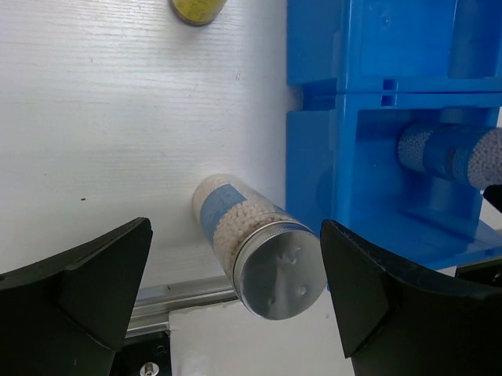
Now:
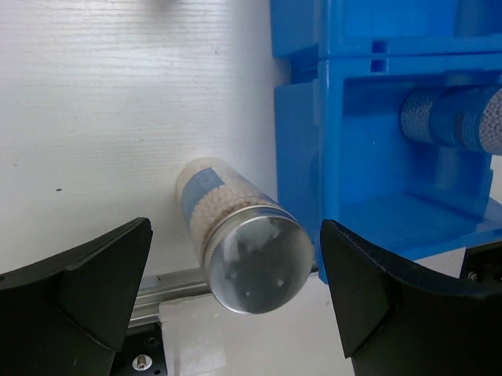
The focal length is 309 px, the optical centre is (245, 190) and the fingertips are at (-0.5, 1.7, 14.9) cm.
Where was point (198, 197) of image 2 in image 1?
[222, 212]
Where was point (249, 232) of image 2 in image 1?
[276, 245]
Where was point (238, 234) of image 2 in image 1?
[266, 247]
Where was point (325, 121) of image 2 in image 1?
[340, 147]
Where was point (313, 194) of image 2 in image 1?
[322, 211]
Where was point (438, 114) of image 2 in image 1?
[433, 147]
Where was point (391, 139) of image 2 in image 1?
[389, 165]
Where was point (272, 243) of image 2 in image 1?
[295, 255]
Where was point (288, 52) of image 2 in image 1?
[303, 82]
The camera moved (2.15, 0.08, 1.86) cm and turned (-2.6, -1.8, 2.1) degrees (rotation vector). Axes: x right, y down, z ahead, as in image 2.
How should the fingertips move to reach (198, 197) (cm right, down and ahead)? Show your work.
Match in image 1: (222, 212)
Lens distortion: small
With the camera's turn undone = (222, 212) rotated by (2.6, 1.8, -2.1) degrees = (232, 199)
Shift in x = 232 - 198 = 34 px
Pixels from centre = 232 - 245 = -13 px
Depth = (focal length * move right - pixels from centre * move ahead) / shift = (309 * 2.15 - (-13) * 1.86) / 34 = (664.35 - (-24.18)) / 34 = 688.53 / 34 = 20.3 cm
Right of the camera = (x - centre x) * depth / focal length = (198 - 245) * 20.3 / 309 = -3.1 cm
Down from the camera = (y - centre y) * depth / focal length = (197 - 190) * 20.3 / 309 = 0.5 cm
From the fingertips = (right, down, depth) - fingertips = (-3.1, 0.5, 20.3) - (-0.5, 1.7, 14.9) = (-2.6, -1.2, 5.4) cm
Would closing now pinch that exact spot? no
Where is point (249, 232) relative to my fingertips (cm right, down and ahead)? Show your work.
Match in image 1: (276, 245)
Lens distortion: small
With the camera's turn undone = (276, 245) rotated by (2.6, 1.8, -2.1) degrees = (287, 229)
Shift in x = 287 - 249 = 38 px
Pixels from centre = 287 - 245 = 42 px
Depth = (focal length * move right - pixels from centre * move ahead) / shift = (309 * 2.15 - 42 * 1.86) / 38 = (664.35 - 78.12) / 38 = 586.23 / 38 = 15.4 cm
Right of the camera = (x - centre x) * depth / focal length = (249 - 245) * 15.4 / 309 = 0.2 cm
Down from the camera = (y - centre y) * depth / focal length = (232 - 190) * 15.4 / 309 = 2.1 cm
From the fingertips = (right, down, depth) - fingertips = (0.2, 2.1, 15.4) - (-0.5, 1.7, 14.9) = (0.7, 0.4, 0.5) cm
Would closing now pinch that exact spot? yes
